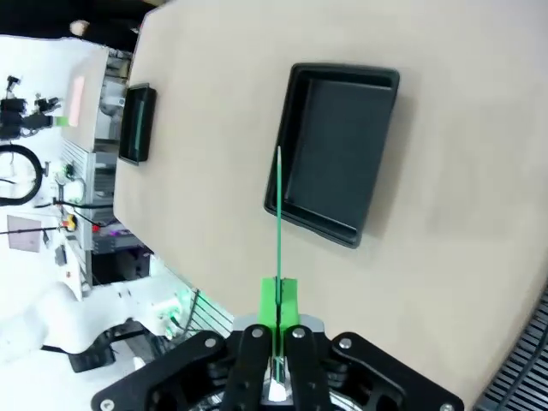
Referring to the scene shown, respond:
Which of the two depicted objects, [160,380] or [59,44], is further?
[59,44]

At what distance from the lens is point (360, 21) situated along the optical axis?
0.314 metres

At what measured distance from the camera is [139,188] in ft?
2.276

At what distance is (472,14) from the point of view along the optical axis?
8.93 inches

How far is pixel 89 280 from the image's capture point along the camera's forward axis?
6.207 ft

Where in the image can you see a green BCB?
(278, 231)

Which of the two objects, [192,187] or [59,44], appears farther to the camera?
[59,44]

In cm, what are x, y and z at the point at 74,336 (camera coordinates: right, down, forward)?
(-46.2, 28.5, 56.5)

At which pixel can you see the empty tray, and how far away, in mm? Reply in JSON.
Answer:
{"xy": [321, 221], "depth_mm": 353}

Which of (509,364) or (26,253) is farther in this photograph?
(26,253)

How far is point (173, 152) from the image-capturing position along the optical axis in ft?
1.917

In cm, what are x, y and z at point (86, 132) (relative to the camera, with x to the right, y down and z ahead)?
(-110.2, -47.6, 151.8)

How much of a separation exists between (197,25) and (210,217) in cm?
39.1

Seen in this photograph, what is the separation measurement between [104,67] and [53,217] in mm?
1403

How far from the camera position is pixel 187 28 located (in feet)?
1.799

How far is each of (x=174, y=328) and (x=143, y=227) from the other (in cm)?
33.2

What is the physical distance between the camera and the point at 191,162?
54.3 centimetres

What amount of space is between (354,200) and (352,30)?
213 mm

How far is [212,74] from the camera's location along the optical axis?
496mm
